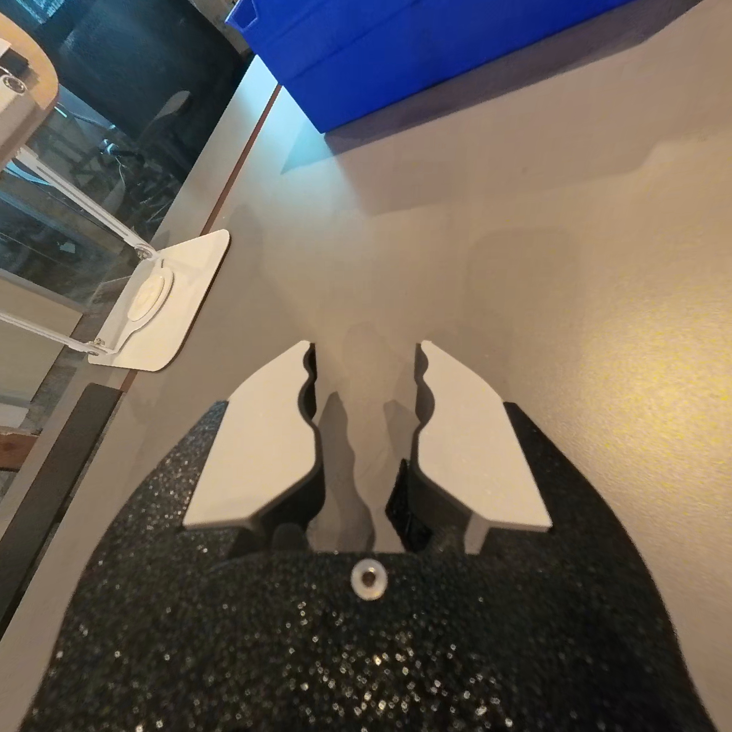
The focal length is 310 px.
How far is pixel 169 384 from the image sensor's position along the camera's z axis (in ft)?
0.891

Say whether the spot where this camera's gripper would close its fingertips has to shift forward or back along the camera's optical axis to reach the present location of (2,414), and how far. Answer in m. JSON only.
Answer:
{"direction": "forward", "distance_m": 2.359}

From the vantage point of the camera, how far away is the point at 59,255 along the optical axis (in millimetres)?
2894

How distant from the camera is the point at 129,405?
29.3 centimetres

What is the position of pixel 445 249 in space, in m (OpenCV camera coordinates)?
(0.045, -0.066, 0.175)

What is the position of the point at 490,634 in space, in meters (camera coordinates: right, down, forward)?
(0.018, 0.039, 0.044)

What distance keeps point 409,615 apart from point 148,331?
0.378m

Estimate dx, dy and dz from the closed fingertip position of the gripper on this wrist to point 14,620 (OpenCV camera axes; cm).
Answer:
(-28.3, 21.4, 10.3)

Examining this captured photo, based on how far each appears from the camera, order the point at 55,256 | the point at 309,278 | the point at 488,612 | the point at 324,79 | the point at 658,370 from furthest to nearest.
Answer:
the point at 55,256 → the point at 324,79 → the point at 309,278 → the point at 658,370 → the point at 488,612

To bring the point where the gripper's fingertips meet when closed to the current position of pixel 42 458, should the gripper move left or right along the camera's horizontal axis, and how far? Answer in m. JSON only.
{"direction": "left", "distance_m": 0.367}

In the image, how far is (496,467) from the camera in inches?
2.88

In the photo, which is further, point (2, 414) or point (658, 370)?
point (2, 414)

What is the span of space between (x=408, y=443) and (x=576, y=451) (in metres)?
0.064

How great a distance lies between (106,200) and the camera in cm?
225.7

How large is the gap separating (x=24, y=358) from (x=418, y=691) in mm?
3900

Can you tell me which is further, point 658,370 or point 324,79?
point 324,79

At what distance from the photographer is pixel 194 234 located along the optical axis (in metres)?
0.386

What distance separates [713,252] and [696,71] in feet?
0.333

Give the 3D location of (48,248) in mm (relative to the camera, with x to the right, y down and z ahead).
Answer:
(-2924, -1085, 2833)

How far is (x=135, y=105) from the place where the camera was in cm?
83.8

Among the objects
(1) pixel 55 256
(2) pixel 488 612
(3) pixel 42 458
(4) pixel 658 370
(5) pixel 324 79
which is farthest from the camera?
(1) pixel 55 256

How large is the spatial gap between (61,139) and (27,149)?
368.0 cm

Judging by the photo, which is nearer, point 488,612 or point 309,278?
point 488,612

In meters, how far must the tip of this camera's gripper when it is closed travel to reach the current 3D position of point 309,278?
0.110

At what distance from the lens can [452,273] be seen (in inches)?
6.52

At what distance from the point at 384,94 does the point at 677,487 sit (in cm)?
32.2

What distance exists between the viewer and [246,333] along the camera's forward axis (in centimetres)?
24.3
